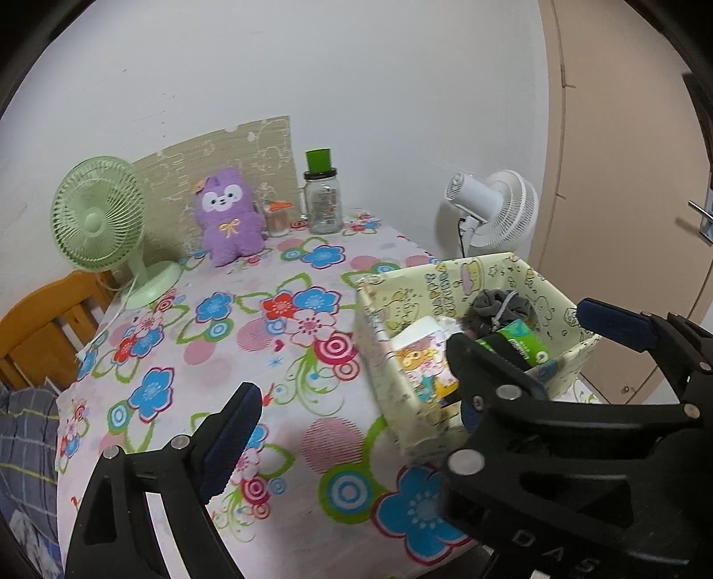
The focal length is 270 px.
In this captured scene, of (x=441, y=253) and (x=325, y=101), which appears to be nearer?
(x=325, y=101)

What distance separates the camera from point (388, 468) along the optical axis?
20.7 centimetres

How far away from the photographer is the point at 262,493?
190 mm

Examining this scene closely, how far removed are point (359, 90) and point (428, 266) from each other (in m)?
0.582

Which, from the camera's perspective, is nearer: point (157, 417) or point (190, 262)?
point (157, 417)

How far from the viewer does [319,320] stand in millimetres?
363

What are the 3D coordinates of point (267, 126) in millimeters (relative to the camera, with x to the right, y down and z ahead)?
(-215, -431, 507)

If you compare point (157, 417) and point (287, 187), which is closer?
point (157, 417)

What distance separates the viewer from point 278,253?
0.530 meters

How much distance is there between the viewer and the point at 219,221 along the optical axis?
19.06 inches

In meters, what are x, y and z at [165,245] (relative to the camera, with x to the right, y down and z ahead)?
(-0.486, -0.167, 0.550)

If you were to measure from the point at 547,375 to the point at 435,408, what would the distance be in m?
0.091

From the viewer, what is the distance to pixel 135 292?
438 millimetres

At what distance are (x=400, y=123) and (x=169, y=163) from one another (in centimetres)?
60.4

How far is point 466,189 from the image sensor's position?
0.640 m

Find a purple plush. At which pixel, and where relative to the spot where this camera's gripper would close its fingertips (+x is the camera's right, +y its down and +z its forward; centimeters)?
[227, 218], offset (-26.7, -22.3, 35.8)

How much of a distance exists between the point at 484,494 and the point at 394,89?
816 millimetres

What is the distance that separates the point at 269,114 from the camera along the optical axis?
491 mm
